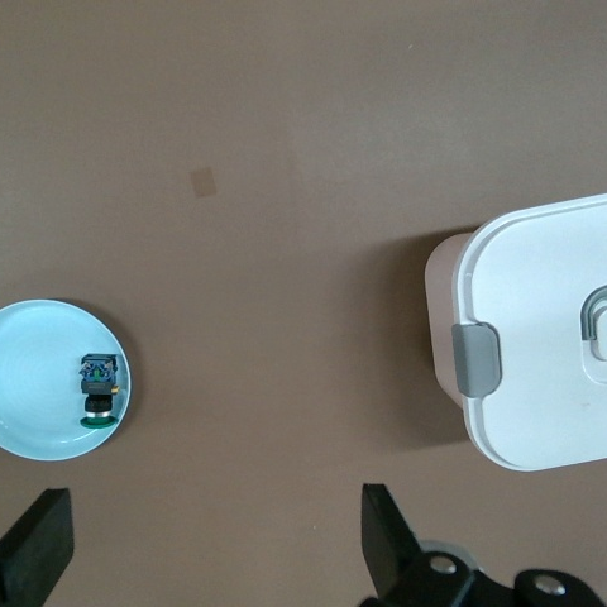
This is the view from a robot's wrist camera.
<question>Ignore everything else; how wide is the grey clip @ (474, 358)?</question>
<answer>About 3.7 cm.</answer>
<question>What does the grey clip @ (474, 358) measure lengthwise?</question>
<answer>About 6.7 cm.</answer>
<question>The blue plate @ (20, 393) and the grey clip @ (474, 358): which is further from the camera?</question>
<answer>The blue plate.</answer>
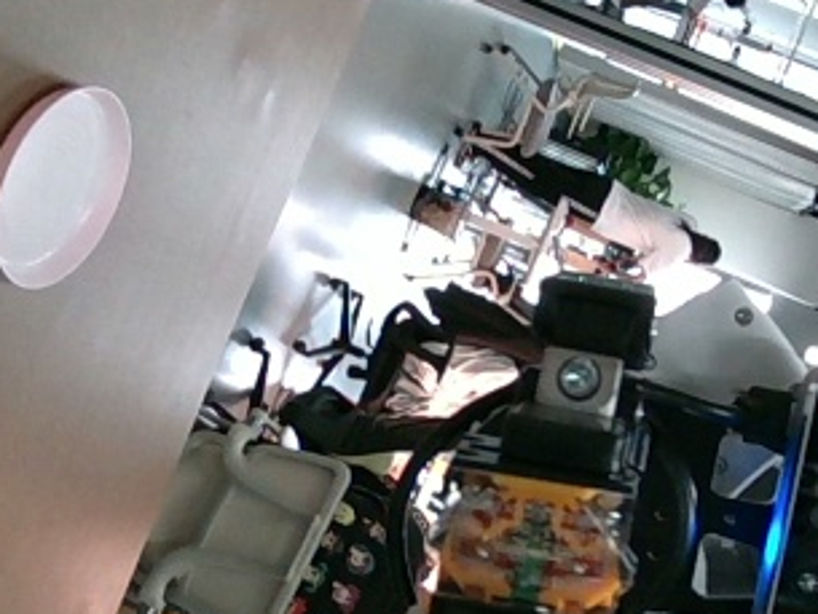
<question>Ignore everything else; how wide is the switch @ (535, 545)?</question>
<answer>About 3.9 cm.</answer>
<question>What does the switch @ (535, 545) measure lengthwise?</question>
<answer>About 5.9 cm.</answer>
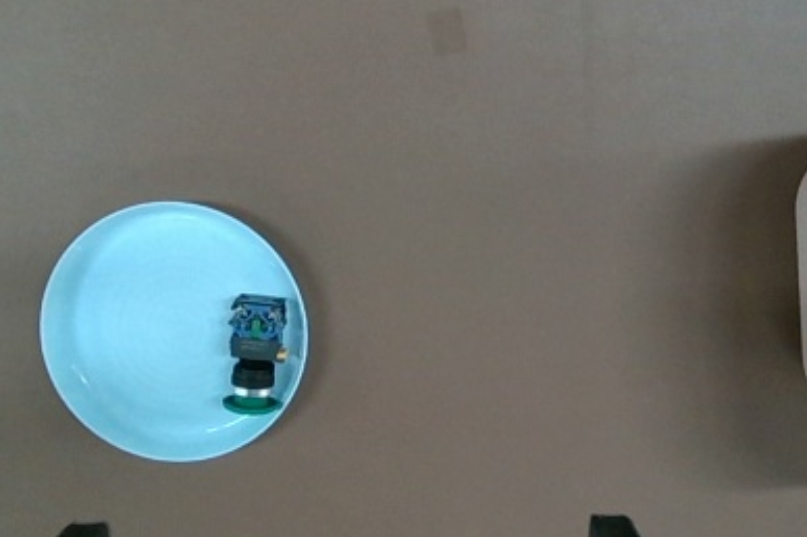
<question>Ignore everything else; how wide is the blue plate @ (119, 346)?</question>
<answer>About 18.4 cm.</answer>
